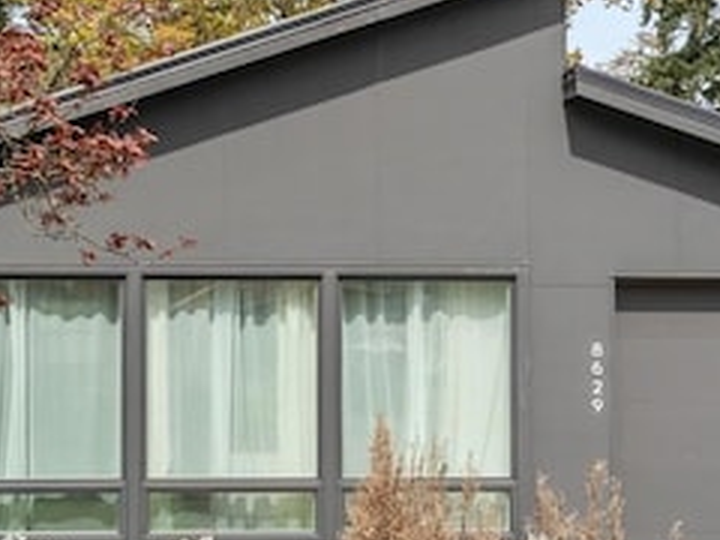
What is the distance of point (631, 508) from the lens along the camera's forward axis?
9652mm

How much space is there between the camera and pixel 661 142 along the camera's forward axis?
9.44 m

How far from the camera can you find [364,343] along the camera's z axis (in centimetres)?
909

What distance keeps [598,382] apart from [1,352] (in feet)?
14.5

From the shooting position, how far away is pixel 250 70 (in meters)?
8.78

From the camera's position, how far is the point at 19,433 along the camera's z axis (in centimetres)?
847

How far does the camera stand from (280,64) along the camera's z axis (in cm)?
885

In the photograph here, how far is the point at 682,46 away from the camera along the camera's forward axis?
31.2 meters

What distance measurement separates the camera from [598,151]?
936 cm

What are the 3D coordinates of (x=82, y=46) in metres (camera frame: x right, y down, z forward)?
(-1.25, -1.01, 5.26)

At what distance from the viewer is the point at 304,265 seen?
8885 millimetres

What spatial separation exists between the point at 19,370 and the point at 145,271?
1180 mm

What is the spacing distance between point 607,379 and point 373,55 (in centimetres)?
295

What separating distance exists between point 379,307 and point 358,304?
0.53ft

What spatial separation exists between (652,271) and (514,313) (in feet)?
3.59

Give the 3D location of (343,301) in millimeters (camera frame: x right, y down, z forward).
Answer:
(-144, 235, 9046)

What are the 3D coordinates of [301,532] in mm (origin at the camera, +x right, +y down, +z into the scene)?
(-444, 1921, 8834)
